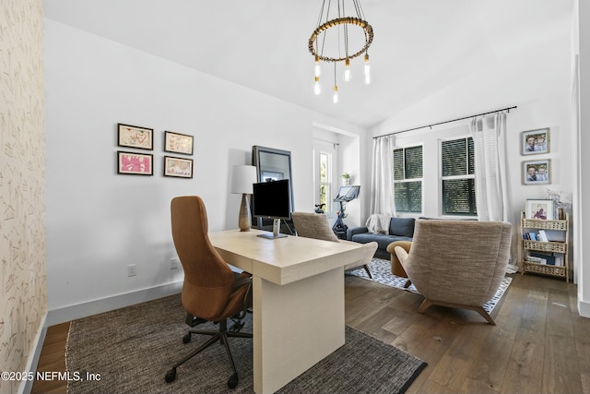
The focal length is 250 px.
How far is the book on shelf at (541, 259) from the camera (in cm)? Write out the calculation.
Opposite edges: (527, 256), (555, 259)
Real span ≈ 39.0 cm
Apparent span = sqrt((555 - 527)^2 + (259 - 256)^2) = 28 px
Depth = focal length * real span / apparent span = 250 * 39.0 / 28 = 348.2 cm
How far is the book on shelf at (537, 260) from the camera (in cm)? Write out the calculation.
Opposite edges: (525, 258), (546, 262)
Real span ≈ 30.5 cm
Apparent span = sqrt((546 - 525)^2 + (262 - 258)^2) = 21 px
Depth = focal length * real span / apparent span = 250 * 30.5 / 21 = 363.1 cm
